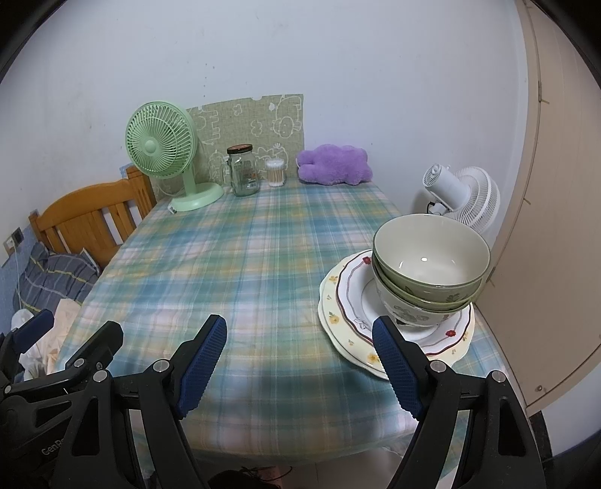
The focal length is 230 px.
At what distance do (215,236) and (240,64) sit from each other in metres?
0.518

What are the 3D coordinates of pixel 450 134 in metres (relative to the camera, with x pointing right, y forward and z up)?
(0.569, 0.634, 0.460)

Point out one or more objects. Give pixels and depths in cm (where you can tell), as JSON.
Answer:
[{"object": "white floor fan", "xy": [462, 196], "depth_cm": 58.0}, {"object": "beige door", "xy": [545, 226]}]

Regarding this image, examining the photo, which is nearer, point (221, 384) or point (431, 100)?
point (221, 384)

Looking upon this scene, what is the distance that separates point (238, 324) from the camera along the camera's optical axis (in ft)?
0.955

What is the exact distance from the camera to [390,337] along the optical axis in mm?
93

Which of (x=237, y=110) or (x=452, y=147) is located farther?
(x=452, y=147)

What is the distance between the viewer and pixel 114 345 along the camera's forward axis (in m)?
0.101

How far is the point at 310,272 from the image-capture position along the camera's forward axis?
36.6cm

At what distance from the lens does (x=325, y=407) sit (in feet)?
0.661

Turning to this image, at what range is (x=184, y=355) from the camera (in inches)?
3.05

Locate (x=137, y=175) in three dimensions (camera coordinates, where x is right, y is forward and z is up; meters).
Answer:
(-0.550, 0.615, 0.279)

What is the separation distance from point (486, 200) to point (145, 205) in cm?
112.1

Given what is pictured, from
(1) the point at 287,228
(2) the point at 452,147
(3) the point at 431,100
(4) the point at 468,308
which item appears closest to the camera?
(4) the point at 468,308

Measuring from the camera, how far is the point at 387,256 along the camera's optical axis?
22.5 centimetres

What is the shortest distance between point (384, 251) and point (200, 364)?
198 millimetres

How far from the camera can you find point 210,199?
60.4 centimetres

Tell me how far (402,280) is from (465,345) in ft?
0.424
